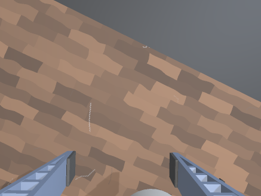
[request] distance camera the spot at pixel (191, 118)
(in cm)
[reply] approx. 20.0 cm
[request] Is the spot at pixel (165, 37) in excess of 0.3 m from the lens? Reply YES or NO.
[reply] NO
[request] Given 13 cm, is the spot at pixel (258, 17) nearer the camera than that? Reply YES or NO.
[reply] NO
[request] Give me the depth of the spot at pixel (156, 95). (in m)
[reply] approx. 0.196 m
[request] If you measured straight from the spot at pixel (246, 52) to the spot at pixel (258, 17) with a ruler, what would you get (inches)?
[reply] approx. 1.4 in
